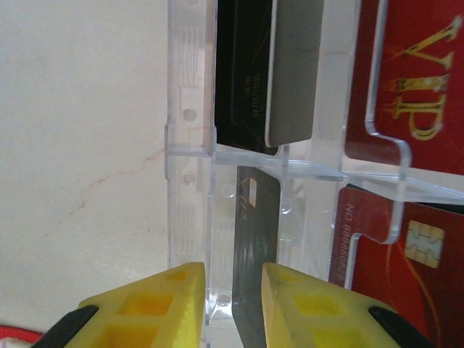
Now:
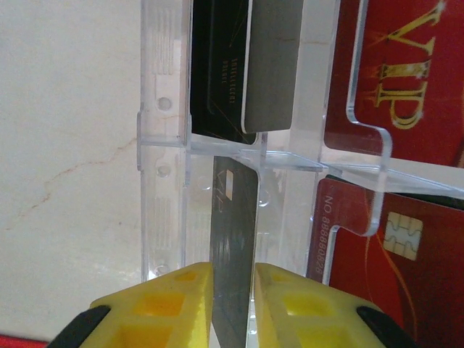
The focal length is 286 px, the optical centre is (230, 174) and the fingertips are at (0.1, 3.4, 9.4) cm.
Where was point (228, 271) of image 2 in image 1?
[252, 276]
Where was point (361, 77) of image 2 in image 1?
[380, 90]
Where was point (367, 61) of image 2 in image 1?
[386, 75]
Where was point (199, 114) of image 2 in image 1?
[223, 125]
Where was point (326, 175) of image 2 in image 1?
[347, 184]
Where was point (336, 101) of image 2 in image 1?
[356, 113]
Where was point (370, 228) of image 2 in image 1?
[391, 236]
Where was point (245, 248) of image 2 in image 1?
[268, 254]
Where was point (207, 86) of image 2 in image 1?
[232, 100]
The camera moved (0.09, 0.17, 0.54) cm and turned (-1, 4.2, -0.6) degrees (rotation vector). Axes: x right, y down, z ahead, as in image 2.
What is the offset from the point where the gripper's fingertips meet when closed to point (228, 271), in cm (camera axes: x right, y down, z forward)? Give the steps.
In image 1: (252, 276)
Lens distortion: small
Without the rotation = (252, 276) rotated by (1, -4.2, 0.6) degrees = (230, 270)
Shift in x = 230 - 228 = 2 px, too small to triangulate
Depth by eye: about 10.5 cm
Right of the camera = (x - centre x) * depth / focal length = (228 - 230) * 10.5 / 286 = -0.1 cm
Down from the camera = (y - centre y) * depth / focal length = (271 - 174) * 10.5 / 286 = 3.6 cm
From the fingertips = (right, down, depth) - fingertips = (-0.1, 3.6, 10.5) - (0.1, 3.4, 9.4) = (-0.2, 0.2, 1.1) cm
Between the fingers? maybe
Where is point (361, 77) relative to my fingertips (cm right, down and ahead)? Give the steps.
In image 1: (380, 90)
Lens distortion: small
Without the rotation = (380, 90) rotated by (1, -4.2, 0.6) degrees = (356, 89)
Shift in y = 89 - 77 = 12 px
Pixels from centre = 89 - 174 = -85 px
Depth = (focal length * move down - pixels from centre * move ahead) / shift = (286 * 0.17 - (-85) * 0.54) / 12 = (48.62 - (-45.9)) / 12 = 94.52 / 12 = 7.9 cm
Right of the camera = (x - centre x) * depth / focal length = (361 - 230) * 7.9 / 286 = 3.6 cm
Down from the camera = (y - centre y) * depth / focal length = (77 - 174) * 7.9 / 286 = -2.7 cm
From the fingertips = (right, down, depth) - fingertips = (3.6, -2.7, 7.9) - (0.1, 3.4, 9.4) = (3.5, -6.1, -1.5) cm
Between the fingers? no
